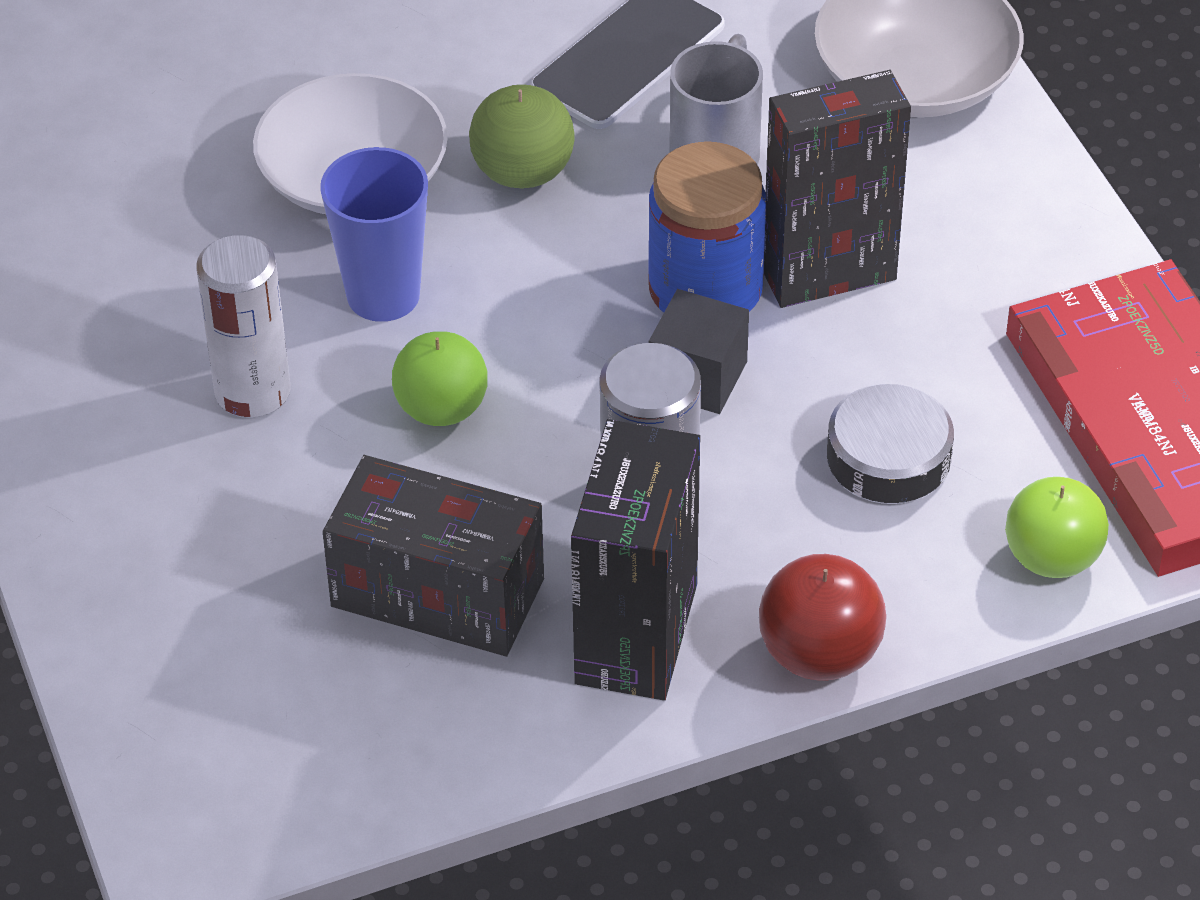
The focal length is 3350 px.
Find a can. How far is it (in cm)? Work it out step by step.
Location: (890, 443)
Edges: (827, 444), (952, 444)
Apparent span = 952 - 827 = 125 px
True span ~ 8.4 cm
Depth = focal length * true span / apparent span = 3350 * 8.4 / 125 = 225.1 cm
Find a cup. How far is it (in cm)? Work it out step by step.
Location: (377, 229)
Edges: (374, 147), (374, 320)
Apparent span = 320 - 147 = 173 px
True span ~ 12.4 cm
Depth = focal length * true span / apparent span = 3350 * 12.4 / 173 = 240.1 cm
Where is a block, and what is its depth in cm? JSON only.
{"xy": [707, 342], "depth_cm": 229.1}
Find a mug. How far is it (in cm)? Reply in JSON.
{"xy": [717, 96], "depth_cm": 248.6}
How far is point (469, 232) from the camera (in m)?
2.437
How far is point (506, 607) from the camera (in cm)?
214.7
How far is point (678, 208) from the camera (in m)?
2.293
